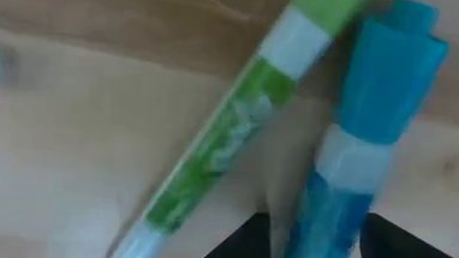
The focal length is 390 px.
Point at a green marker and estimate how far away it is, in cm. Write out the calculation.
Location: (319, 12)
Endpoints: (226, 96), (263, 124)
Size in the image = sqrt((263 - 226)**2 + (124 - 96)**2) = 46 px
Actual size ~ 1.0 cm
Distance = focal length * actual size / size in the image = 390 * 1.0 / 46 = 8.5 cm
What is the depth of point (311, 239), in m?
0.101
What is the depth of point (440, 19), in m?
0.090
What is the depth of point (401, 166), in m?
0.112
